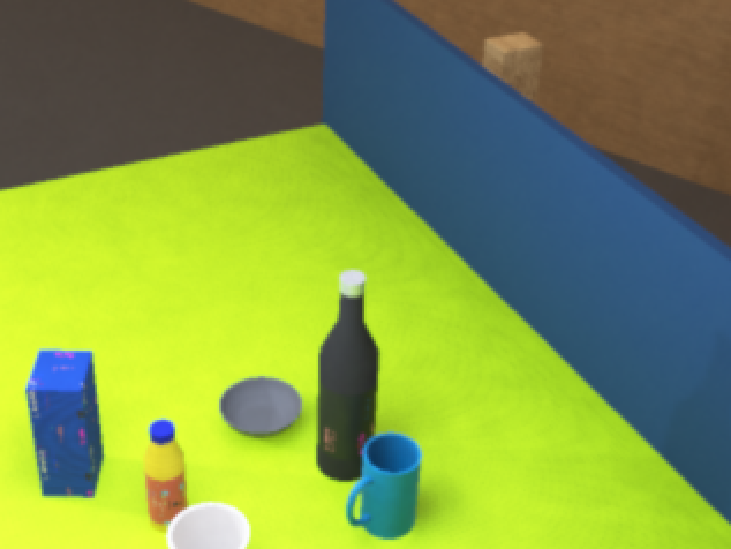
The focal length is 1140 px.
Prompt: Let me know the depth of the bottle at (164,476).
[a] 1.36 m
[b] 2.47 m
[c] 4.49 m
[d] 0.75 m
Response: a

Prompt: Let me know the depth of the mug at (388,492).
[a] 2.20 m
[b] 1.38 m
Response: b

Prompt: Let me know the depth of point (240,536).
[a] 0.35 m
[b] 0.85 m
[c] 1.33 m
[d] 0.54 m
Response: c

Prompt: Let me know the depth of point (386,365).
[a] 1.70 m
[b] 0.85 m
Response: a

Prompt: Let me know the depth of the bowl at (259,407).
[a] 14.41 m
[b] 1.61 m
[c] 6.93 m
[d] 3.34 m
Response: b

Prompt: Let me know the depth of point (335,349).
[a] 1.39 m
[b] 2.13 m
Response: a

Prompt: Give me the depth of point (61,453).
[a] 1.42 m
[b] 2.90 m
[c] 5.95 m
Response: a

